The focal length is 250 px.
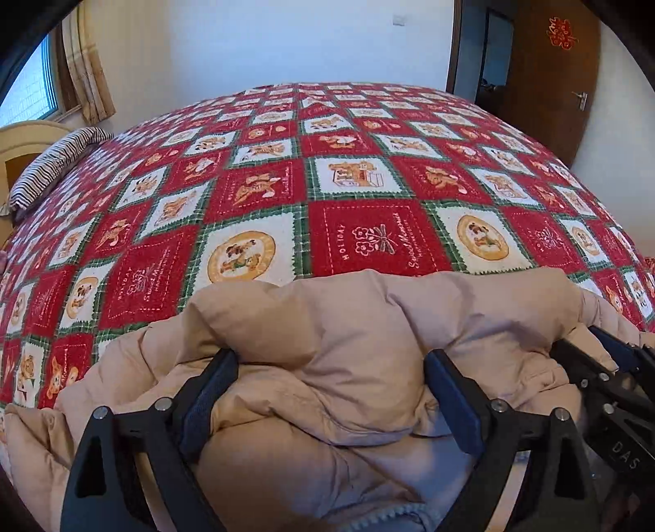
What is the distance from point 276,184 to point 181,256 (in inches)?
4.23

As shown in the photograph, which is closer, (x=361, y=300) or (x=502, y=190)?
(x=361, y=300)

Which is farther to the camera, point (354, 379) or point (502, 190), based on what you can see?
point (502, 190)

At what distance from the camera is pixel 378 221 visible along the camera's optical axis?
0.184 metres

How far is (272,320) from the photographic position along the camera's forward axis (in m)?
0.098

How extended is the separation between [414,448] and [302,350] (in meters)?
0.062

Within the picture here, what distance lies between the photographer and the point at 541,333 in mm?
94

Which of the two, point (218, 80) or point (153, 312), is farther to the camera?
point (218, 80)

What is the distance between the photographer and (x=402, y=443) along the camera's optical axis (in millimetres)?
83

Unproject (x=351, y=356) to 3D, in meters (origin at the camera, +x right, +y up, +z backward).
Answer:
(0.008, -0.028, -0.093)

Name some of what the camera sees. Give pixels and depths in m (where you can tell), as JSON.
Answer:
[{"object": "beige puffer jacket", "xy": [369, 327], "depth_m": 0.098}, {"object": "striped pillow", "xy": [53, 164]}, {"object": "brown door", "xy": [545, 74]}]

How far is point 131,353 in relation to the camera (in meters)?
0.098

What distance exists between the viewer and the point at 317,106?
0.421 meters

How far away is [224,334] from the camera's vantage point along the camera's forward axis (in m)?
0.096

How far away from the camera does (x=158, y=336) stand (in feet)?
0.343

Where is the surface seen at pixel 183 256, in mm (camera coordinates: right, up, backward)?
(-114, 20, -173)

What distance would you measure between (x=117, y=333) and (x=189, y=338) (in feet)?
0.339

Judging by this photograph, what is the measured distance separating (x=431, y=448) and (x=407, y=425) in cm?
1.8
